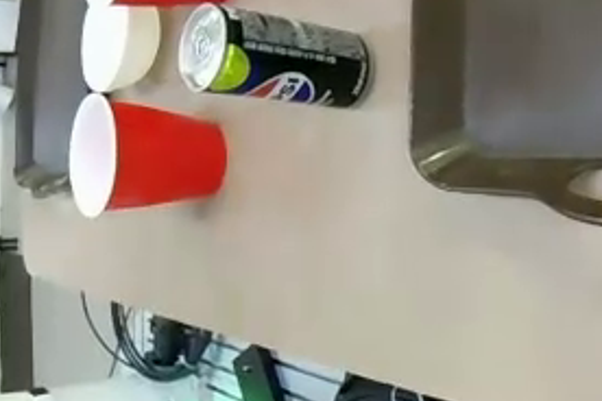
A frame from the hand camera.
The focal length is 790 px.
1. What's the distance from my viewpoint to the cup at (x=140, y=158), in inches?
Looks like 22.5 in.
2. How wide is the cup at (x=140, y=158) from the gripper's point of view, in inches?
Best guess: 3.0 in.
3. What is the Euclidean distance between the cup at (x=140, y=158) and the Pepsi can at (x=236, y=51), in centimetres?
It comes to 17.7 cm.
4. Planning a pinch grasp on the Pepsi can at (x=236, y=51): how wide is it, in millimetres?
Around 49 mm across.
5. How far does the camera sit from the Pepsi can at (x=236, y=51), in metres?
Roughly 0.427 m from the viewpoint.
